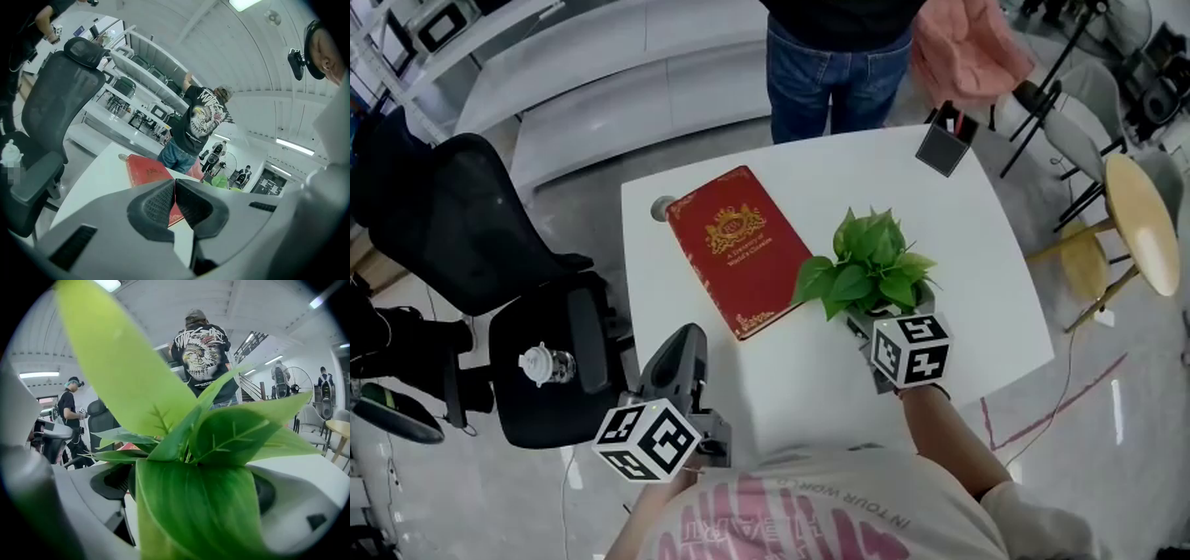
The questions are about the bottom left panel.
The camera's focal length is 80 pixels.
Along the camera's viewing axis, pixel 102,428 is 616 mm out.
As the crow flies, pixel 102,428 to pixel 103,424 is 43 mm.
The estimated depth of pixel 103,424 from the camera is 618 mm.
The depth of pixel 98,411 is 648 mm.
